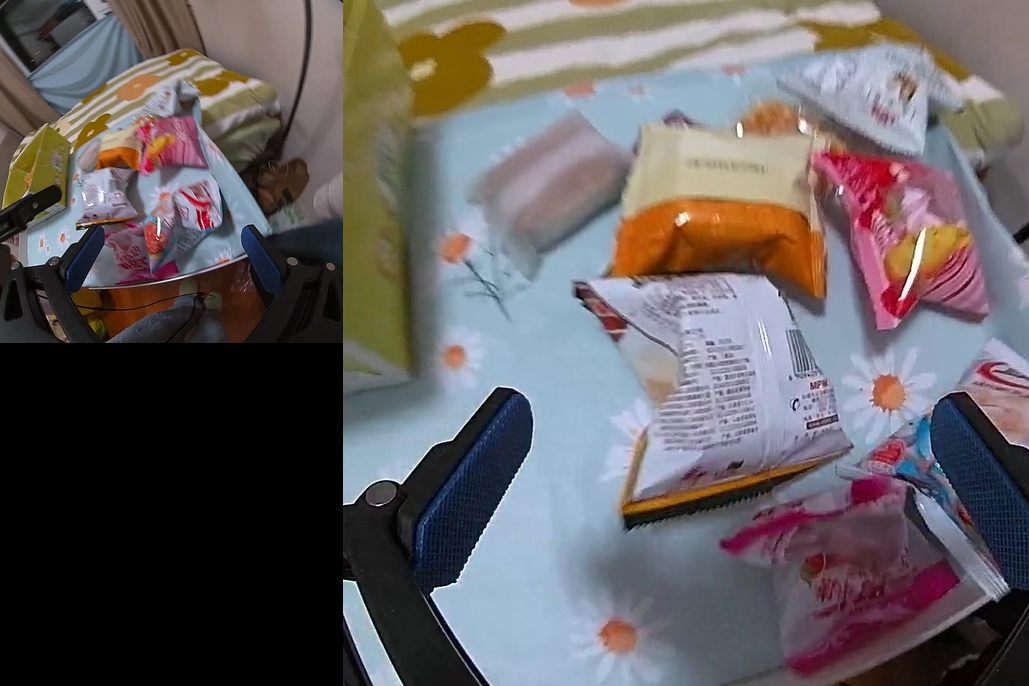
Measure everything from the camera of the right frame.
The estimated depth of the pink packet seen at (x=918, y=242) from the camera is 22.1 centimetres.
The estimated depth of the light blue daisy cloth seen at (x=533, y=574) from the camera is 21.5 centimetres.
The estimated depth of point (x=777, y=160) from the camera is 23.9 centimetres.
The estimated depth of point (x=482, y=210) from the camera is 28.5 centimetres.
